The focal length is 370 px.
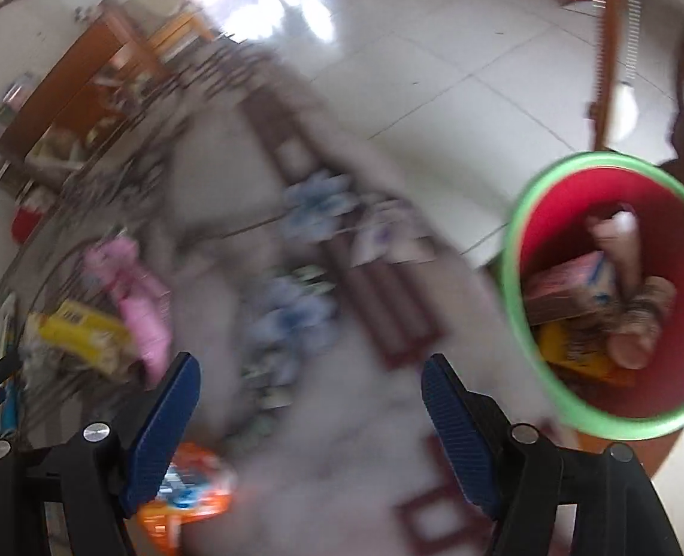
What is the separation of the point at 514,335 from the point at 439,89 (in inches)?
53.47

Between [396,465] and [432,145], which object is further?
[432,145]

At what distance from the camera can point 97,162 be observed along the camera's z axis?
0.554m

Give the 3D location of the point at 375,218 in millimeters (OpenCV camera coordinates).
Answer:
(23, -41, 255)

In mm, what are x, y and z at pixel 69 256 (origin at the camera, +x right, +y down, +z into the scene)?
(-420, -31, 457)

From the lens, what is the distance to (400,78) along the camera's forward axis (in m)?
1.404

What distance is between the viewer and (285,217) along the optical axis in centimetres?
29.1

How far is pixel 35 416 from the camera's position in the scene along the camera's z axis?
0.357m

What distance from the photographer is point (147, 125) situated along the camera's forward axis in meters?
0.505

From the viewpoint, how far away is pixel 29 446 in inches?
13.46

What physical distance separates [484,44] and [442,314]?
160.3 centimetres

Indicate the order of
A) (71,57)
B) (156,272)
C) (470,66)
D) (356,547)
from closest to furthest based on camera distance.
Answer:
(356,547) < (156,272) < (71,57) < (470,66)

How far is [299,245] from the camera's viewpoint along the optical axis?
0.897ft

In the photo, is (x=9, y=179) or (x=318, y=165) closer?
(x=318, y=165)

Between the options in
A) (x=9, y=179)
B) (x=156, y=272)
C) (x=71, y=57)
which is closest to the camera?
(x=156, y=272)

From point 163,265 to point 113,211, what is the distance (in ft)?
0.619

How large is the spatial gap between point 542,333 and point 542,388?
0.223 metres

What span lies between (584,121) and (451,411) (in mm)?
1336

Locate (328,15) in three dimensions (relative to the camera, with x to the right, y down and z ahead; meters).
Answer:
(-0.049, -1.651, 1.906)

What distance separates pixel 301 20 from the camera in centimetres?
202.6

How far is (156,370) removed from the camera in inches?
10.31

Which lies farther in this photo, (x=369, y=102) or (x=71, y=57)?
(x=369, y=102)

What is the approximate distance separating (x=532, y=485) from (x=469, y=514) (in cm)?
13.4
